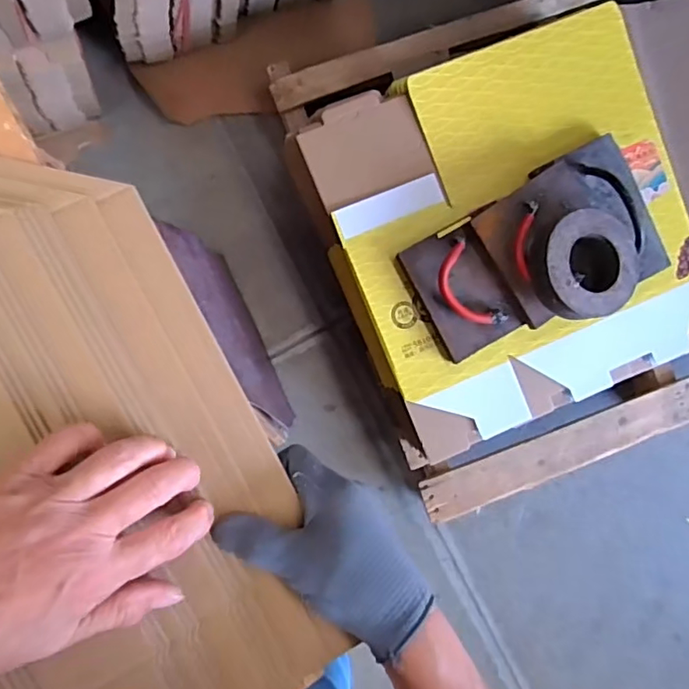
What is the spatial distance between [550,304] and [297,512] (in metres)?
0.581

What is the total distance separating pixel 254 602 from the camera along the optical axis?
0.343m

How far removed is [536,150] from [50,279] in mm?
782

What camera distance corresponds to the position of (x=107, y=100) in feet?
3.444

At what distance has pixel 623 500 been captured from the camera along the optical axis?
118.8 cm

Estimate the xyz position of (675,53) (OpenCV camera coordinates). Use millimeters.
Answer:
(629, -554, 1014)

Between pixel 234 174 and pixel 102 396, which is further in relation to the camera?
pixel 234 174

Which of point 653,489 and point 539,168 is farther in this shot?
point 653,489

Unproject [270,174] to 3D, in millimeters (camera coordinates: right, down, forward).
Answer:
(-140, -327, 1059)

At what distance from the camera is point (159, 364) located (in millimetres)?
335

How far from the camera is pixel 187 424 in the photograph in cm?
33.8

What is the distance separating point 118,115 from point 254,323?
0.467 metres

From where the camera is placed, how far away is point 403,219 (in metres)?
0.877

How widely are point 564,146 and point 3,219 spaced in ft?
2.703

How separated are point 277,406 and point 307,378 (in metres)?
0.117

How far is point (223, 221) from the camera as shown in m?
1.093

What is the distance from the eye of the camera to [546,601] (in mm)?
1201

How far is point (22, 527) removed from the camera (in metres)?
0.264

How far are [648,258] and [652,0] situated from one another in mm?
542

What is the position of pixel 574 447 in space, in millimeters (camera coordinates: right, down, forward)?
(444, 197, 1057)

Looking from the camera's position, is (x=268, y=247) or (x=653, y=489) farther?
(x=653, y=489)

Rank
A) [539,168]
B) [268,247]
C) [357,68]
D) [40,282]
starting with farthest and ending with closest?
[268,247] → [357,68] → [539,168] → [40,282]

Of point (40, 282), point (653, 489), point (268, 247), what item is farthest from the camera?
point (653, 489)
